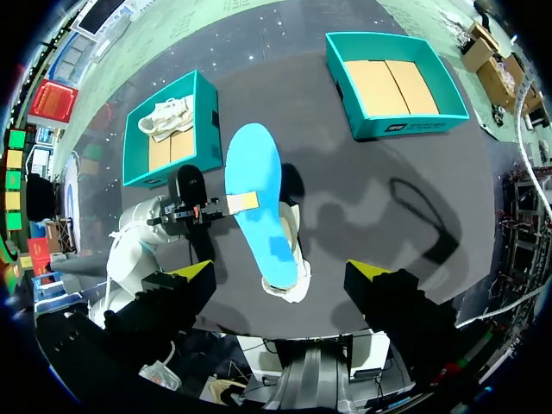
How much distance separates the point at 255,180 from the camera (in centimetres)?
25.0

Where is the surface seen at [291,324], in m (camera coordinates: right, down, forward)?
(0.038, 0.419, 0.499)

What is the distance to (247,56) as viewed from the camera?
53.1 centimetres

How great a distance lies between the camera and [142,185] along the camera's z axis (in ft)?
1.765

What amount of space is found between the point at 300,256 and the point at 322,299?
0.622 ft

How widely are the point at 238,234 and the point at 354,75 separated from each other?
0.623m

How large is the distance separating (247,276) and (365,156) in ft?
1.630

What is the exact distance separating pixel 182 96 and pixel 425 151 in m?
0.825

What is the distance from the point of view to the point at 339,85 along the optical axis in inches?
16.89

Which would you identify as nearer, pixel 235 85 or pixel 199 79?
pixel 199 79

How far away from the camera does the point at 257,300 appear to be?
52.2 cm

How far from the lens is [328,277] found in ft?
1.571

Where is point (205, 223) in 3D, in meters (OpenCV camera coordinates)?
(-0.122, 0.042, 0.282)

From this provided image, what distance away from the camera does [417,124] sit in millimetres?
347

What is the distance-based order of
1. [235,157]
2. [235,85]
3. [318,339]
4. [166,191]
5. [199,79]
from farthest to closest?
[318,339], [166,191], [235,85], [199,79], [235,157]

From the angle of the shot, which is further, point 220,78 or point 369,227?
point 220,78

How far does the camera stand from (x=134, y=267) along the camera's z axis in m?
0.235

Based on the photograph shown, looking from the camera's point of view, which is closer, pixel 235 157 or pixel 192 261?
pixel 235 157

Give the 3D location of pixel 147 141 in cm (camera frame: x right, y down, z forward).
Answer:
(-56.5, -24.6, 60.7)

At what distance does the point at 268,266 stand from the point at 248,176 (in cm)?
13.8

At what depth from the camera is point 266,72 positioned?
51.5cm

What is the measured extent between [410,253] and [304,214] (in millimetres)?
356

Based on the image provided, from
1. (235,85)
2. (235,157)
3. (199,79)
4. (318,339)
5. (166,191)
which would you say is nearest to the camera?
(235,157)
